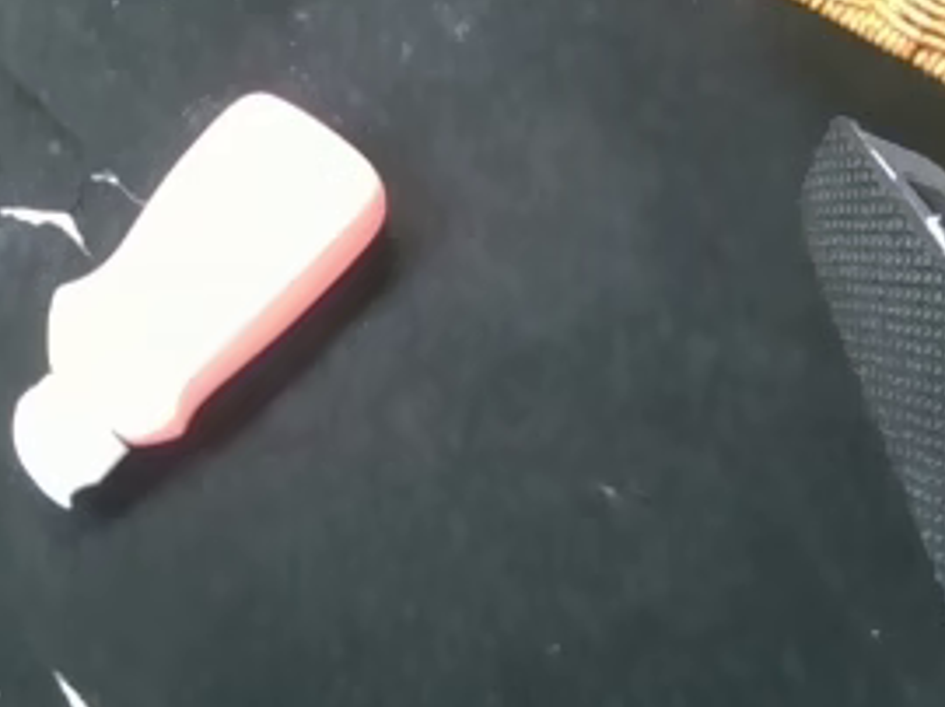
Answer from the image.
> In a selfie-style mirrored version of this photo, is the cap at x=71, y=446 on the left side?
no
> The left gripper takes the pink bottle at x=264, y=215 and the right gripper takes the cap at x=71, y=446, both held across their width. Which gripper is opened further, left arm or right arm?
left arm
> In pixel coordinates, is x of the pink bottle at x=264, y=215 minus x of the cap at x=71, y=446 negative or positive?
positive
